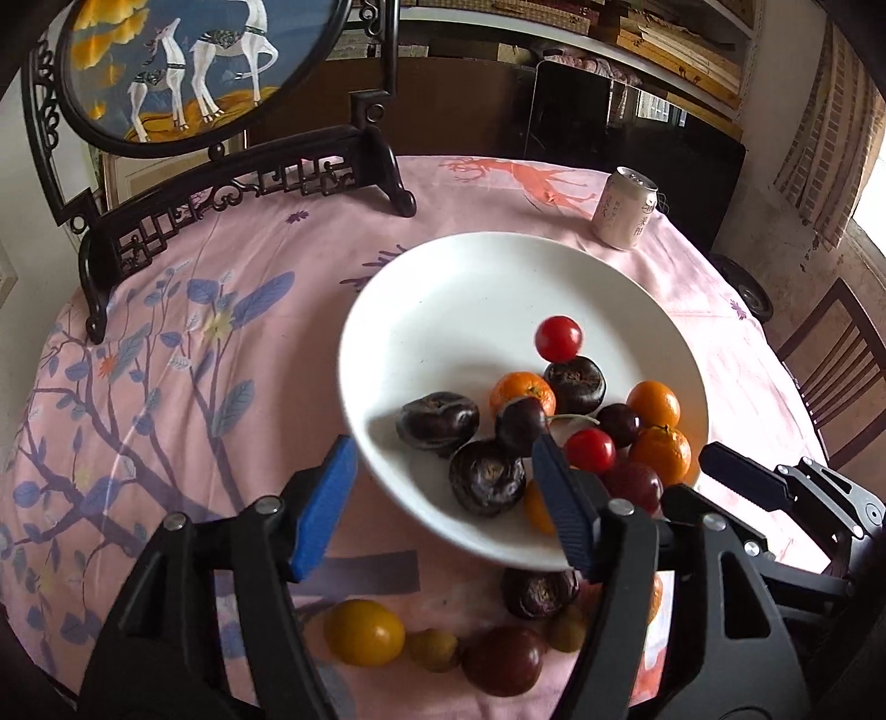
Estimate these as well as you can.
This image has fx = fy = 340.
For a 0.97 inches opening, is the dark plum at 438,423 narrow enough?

Nope.

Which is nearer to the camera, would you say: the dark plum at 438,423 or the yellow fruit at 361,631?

The yellow fruit.

